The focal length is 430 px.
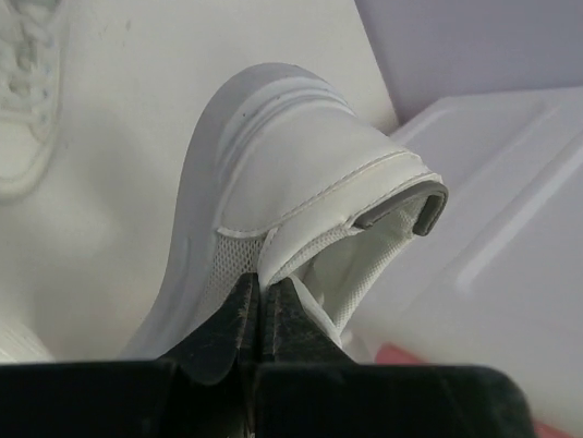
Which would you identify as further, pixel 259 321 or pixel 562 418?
pixel 562 418

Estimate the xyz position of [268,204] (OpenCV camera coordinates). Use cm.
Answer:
(-0.8, -0.5, 15.0)

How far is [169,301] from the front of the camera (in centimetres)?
18.8

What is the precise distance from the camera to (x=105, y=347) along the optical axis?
1.512ft

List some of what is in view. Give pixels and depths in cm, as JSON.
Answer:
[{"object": "white shoe", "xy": [292, 179], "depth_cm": 14.9}]

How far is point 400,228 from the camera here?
0.163m

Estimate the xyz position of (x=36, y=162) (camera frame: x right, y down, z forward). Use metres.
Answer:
(-0.218, -0.048, 0.361)

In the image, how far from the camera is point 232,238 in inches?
6.03

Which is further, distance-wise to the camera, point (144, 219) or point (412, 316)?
point (144, 219)

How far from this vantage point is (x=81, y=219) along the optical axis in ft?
1.399

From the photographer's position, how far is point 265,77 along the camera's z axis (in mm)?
178

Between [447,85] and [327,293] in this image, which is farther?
[447,85]

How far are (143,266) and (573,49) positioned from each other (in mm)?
498

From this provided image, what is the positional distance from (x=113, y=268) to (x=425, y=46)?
1.512 feet

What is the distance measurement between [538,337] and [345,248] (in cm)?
14.6

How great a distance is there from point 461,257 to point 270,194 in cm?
21.1

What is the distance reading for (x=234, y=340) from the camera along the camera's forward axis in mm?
88

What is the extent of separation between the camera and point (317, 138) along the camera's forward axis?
156 millimetres
